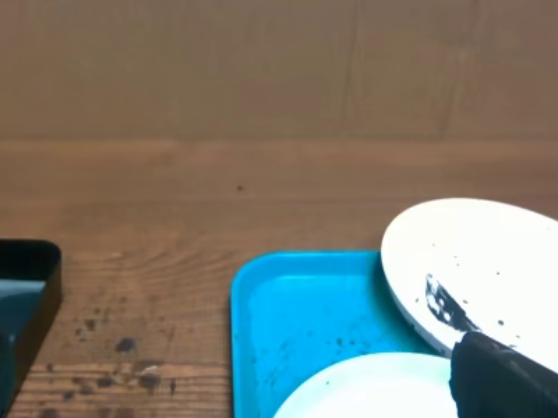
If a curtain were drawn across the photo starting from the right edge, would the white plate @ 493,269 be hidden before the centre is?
yes

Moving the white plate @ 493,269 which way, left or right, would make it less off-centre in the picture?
left

